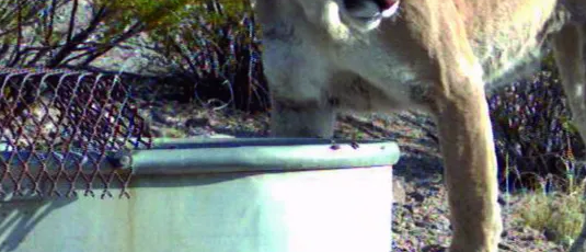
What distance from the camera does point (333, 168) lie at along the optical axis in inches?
151

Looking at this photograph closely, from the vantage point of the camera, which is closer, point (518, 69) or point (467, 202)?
point (467, 202)

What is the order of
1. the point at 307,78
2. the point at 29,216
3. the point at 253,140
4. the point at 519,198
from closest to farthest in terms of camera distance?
the point at 29,216
the point at 253,140
the point at 307,78
the point at 519,198

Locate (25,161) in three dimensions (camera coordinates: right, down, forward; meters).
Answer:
(-0.66, 0.09, 3.64)

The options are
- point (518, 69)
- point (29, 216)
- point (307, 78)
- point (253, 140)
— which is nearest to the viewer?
point (29, 216)

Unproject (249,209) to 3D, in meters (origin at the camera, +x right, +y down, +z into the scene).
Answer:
(-0.11, 0.21, 3.77)

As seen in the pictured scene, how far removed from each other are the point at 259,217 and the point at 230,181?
4.9 inches

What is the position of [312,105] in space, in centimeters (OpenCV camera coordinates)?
(7, -8, 556)

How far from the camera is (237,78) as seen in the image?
921cm

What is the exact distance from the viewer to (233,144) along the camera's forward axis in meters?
4.79

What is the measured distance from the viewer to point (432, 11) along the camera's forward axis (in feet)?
18.0

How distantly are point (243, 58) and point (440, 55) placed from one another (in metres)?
3.84

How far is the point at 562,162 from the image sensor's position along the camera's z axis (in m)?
8.74

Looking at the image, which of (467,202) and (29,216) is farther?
(467,202)

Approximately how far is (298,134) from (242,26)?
3422 mm

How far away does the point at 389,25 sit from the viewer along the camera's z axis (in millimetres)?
5371

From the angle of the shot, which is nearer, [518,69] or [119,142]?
[119,142]

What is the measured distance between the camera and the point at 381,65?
5.41 metres

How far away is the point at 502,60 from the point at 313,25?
4.05 ft

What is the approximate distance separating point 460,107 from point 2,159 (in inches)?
89.6

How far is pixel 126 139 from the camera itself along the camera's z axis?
398cm

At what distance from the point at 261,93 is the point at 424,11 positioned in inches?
152

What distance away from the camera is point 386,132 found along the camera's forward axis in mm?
9509
